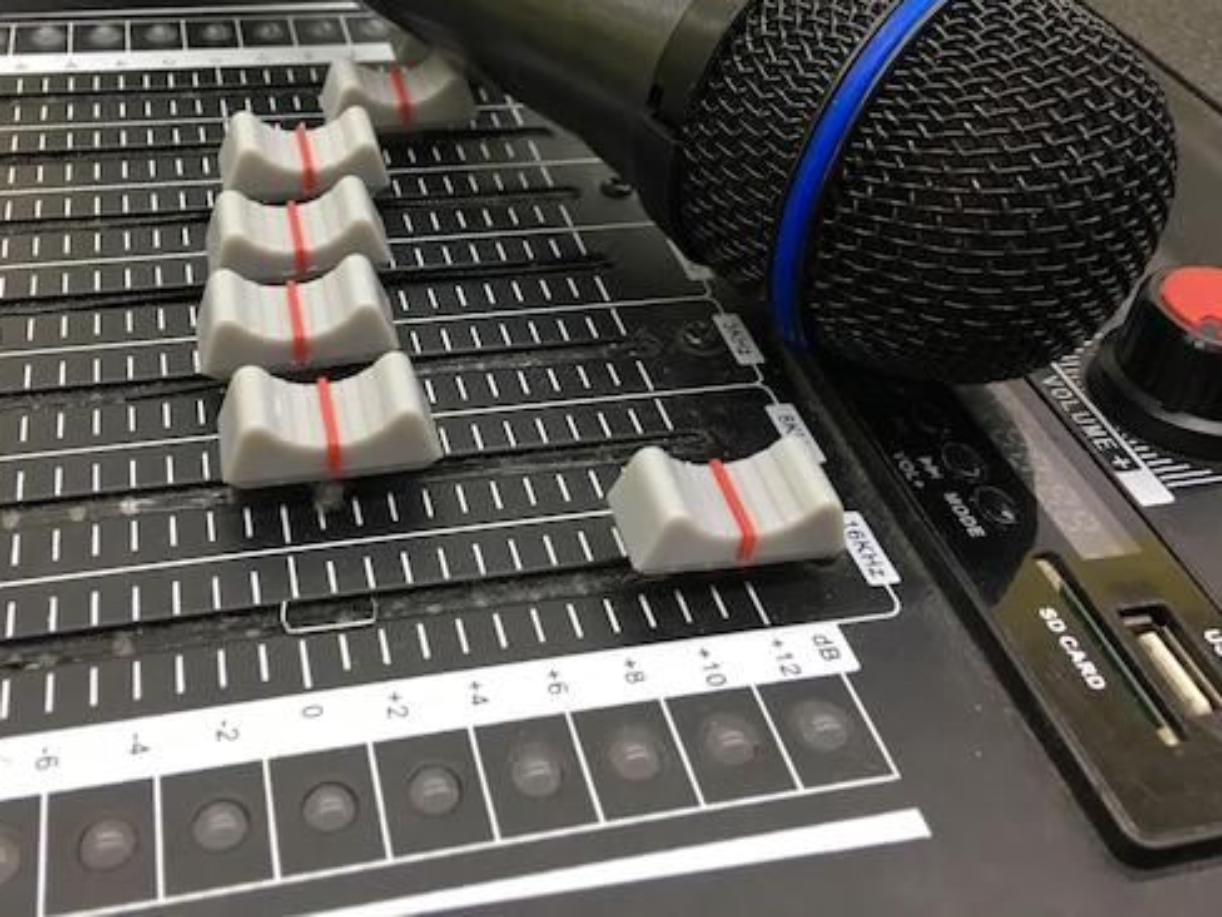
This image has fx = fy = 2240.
As the crow flies, the white label strip at x=271, y=725 to the sd card slot at x=1115, y=655 is 9.2 centimeters.
The z-distance from the camera to the blue ring on microphone is 24.5 centimeters.
For the white fader knob at x=727, y=509, the width is 1.1 centimeters.
The physical length of the white fader knob at x=727, y=509 comes to roughly 2.6 centimeters.
